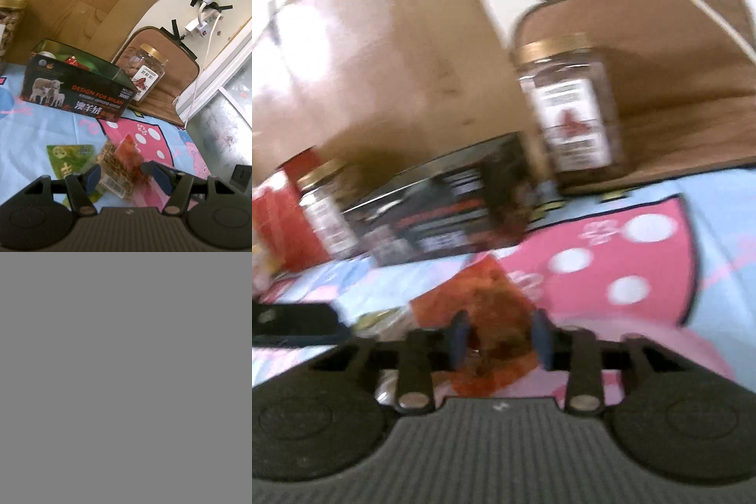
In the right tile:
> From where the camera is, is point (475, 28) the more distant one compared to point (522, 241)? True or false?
true
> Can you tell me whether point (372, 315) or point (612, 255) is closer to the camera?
point (612, 255)
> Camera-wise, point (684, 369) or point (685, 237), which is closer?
point (684, 369)
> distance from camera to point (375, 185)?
roughly 501 mm
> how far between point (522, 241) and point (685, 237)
roughly 141 mm
